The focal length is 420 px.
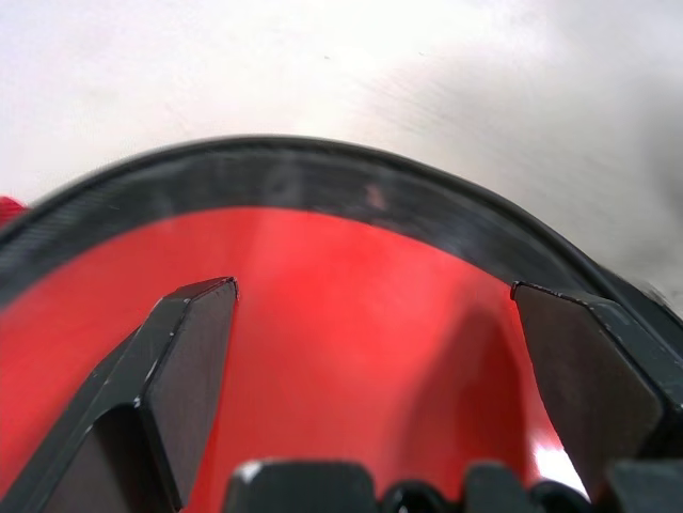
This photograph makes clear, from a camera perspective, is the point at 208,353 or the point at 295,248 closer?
the point at 208,353

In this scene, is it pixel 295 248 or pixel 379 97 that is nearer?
pixel 295 248

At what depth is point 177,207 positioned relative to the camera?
0.397 ft

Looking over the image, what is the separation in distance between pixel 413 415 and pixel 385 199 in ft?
0.198

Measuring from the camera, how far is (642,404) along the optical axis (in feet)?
0.202

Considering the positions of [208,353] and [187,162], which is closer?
[208,353]

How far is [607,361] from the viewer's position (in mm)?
69

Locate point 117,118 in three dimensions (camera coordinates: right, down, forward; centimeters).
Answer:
(-7.9, -5.0, 14.7)

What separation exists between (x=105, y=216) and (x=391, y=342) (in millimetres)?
87

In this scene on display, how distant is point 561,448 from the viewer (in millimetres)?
94

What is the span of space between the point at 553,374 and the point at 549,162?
0.093 meters

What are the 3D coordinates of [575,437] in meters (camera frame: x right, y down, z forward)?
(0.043, 0.033, 0.077)

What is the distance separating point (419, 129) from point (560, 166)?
0.171 feet

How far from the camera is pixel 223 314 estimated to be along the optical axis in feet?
0.319

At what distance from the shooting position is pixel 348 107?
0.519 ft

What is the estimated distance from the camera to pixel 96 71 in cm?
15.6

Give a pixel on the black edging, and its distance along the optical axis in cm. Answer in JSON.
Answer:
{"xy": [319, 171], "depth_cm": 12.7}

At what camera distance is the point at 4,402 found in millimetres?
95
